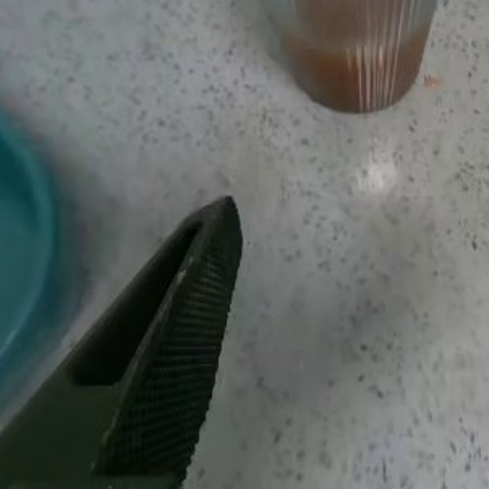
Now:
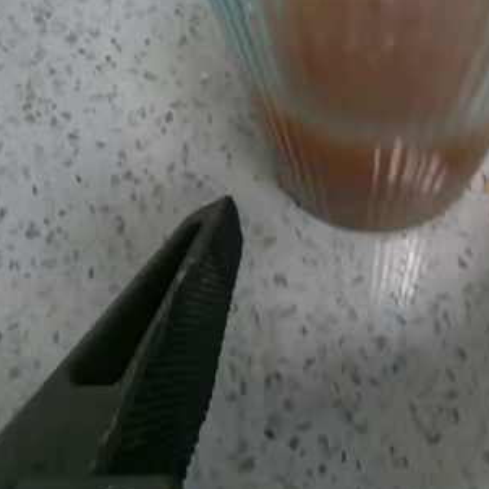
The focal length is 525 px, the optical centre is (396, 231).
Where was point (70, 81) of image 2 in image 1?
[167, 33]
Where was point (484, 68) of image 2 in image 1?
[390, 11]
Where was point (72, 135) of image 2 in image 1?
[175, 66]
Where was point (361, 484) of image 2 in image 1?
[356, 244]
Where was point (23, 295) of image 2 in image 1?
[163, 156]
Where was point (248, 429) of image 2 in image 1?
[293, 219]
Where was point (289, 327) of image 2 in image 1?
[312, 167]
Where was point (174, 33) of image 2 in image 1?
out of view
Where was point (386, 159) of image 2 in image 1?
[354, 61]
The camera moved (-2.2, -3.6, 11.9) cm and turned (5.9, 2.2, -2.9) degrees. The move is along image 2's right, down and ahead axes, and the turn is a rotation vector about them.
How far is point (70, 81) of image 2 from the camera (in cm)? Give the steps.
Same point in image 1: (167, 33)
Lens distortion: small
Without the rotation = (167, 33) rotated by (-5.9, -2.2, 2.9) degrees = (160, 78)
Shift in x = 160 - 70 = 90 px
Pixels from centre = 160 - 396 = -236 px
Depth = (focal length × move right - pixels from centre × move ahead) / shift = (525 × (-2.2) - (-236) × 11.9) / 90 = (-1155 - (-2808.4)) / 90 = 1653.4 / 90 = 18.4 cm
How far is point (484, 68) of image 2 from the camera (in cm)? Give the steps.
Same point in image 1: (390, 11)
Lens distortion: small
Without the rotation = (390, 11) rotated by (-5.9, -2.2, 2.9) degrees = (380, 71)
Shift in x = 380 - 484 = -104 px
Pixels from centre = 380 - 396 = -16 px
Depth = (focal length × move right - pixels from centre × move ahead) / shift = (525 × (-2.2) - (-16) × 11.9) / (-104) = (-1155 - (-190.4)) / (-104) = -964.6 / (-104) = 9.3 cm
